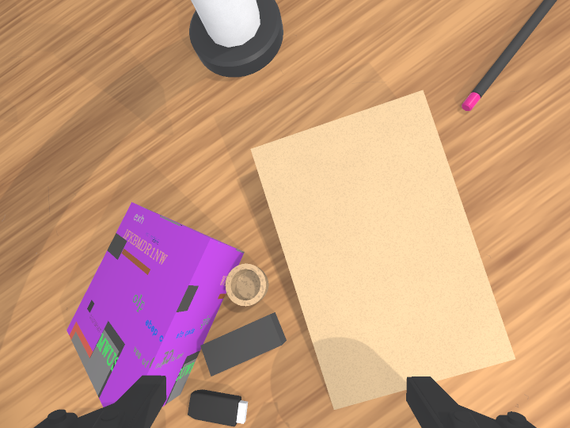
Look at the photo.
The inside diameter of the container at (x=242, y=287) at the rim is 2.4 cm.
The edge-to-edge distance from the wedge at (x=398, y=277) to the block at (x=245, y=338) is 2.1 cm.
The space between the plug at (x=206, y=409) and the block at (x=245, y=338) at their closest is 1.7 cm.
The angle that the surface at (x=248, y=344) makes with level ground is 0 degrees.
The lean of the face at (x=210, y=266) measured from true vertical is 0 degrees.
